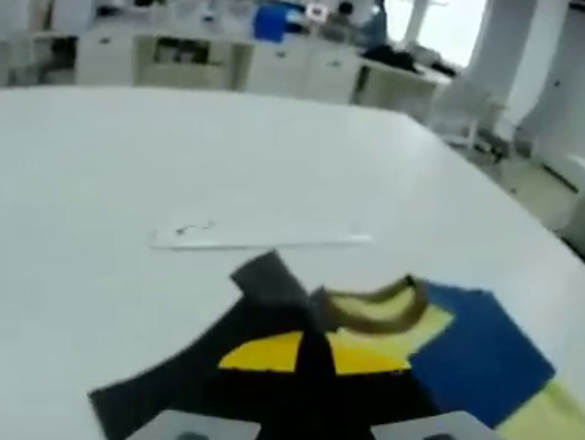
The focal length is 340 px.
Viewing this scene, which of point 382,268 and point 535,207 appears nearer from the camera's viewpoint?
point 382,268

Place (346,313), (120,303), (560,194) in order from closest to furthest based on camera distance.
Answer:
(120,303), (346,313), (560,194)

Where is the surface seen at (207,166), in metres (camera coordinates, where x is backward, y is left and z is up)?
(-0.510, 0.134, 0.083)

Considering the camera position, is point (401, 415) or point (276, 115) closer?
point (401, 415)

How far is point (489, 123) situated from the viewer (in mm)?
2870

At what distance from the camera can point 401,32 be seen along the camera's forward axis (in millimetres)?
5019

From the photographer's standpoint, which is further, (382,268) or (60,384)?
(382,268)

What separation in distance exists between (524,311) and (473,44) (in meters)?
4.868

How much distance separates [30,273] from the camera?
0.271 m

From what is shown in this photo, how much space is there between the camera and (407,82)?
2.626m

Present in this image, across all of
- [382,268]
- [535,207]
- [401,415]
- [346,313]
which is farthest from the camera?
[535,207]

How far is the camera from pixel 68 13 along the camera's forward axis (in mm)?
1482

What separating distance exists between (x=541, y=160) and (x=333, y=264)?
4597mm

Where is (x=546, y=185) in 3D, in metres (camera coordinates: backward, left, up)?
(-3.054, -2.923, 0.350)

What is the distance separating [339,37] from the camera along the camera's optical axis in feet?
12.069

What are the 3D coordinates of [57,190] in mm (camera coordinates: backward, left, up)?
(-385, 330, 35)

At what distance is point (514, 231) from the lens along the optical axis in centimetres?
53.0

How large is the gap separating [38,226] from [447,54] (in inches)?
214.49

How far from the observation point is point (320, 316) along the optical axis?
12.29 inches

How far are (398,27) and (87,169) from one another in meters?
6.025

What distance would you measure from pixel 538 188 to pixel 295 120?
338.0 centimetres

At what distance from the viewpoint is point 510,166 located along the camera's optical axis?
287.2cm

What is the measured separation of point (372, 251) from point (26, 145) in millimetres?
608
